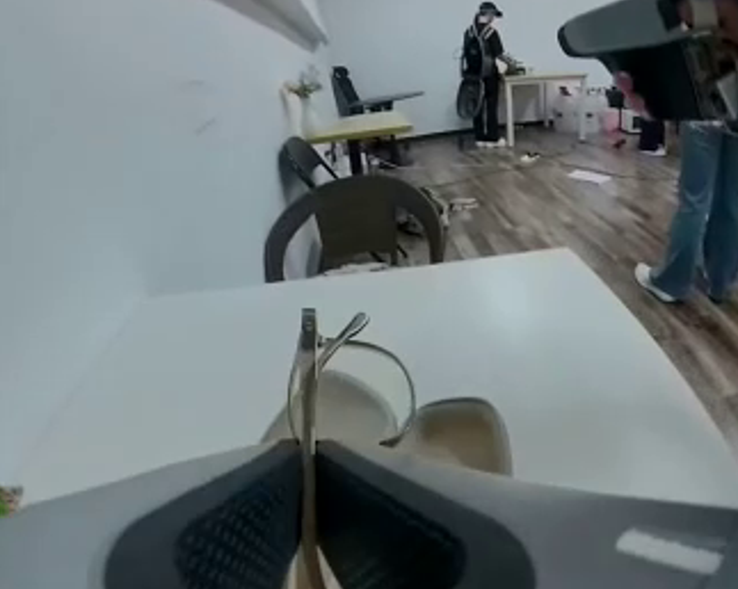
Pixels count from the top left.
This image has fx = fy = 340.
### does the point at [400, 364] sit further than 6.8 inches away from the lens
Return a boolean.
true

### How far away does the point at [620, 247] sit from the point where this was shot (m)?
1.779 metres

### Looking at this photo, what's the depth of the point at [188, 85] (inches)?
24.9 inches

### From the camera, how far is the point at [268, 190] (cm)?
118.0 centimetres

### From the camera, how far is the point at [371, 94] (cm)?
416.7 centimetres

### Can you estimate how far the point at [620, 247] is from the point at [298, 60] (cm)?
240.0 centimetres

